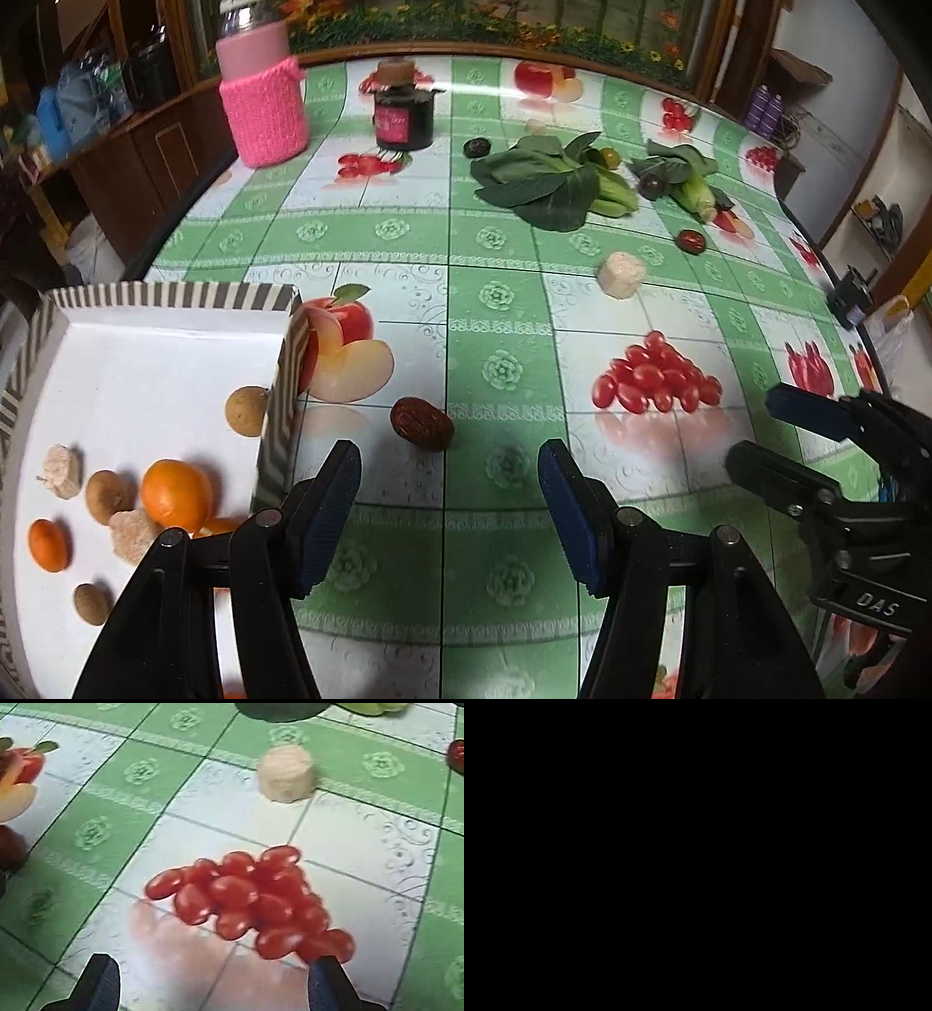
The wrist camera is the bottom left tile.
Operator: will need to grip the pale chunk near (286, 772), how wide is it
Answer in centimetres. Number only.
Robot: 3.0
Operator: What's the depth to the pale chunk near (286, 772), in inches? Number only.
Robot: 8.0
